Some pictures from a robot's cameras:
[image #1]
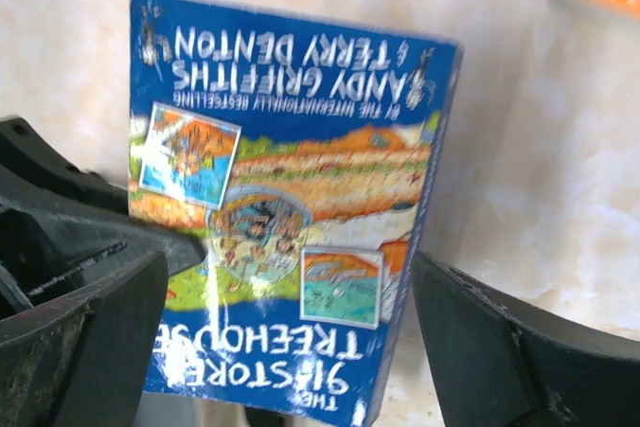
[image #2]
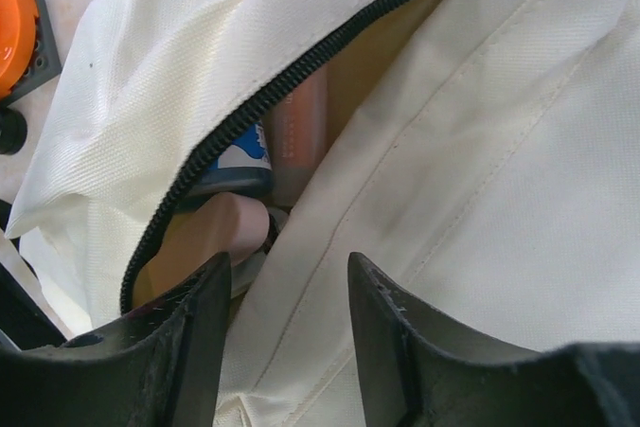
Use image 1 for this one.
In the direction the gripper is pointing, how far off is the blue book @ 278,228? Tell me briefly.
Looks like 3.0 centimetres.

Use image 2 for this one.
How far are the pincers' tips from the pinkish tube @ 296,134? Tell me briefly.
Roughly 5.5 centimetres.

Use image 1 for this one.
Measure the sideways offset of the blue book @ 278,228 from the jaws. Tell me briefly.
Something like 0.6 centimetres to the left.

